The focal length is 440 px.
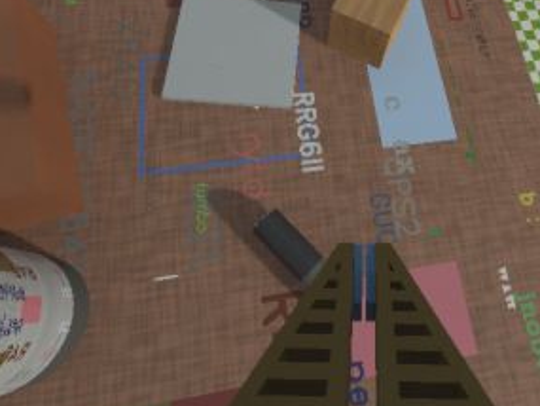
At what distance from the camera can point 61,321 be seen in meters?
0.19

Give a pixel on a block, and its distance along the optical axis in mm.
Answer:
[370, 12], 196 mm

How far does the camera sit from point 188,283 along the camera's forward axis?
0.21 meters

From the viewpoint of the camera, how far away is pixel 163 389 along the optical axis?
0.665 feet

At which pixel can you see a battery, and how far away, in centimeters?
(288, 247), 19.5 centimeters

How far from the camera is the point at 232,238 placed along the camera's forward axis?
0.21 metres

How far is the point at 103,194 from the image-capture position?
22.1cm

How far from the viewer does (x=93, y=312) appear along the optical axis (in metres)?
0.21

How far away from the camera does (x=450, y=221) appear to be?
0.21 meters

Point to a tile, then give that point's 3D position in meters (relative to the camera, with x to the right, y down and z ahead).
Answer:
(234, 52), at (-0.017, -0.079, 0.229)

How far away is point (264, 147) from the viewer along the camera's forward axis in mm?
220
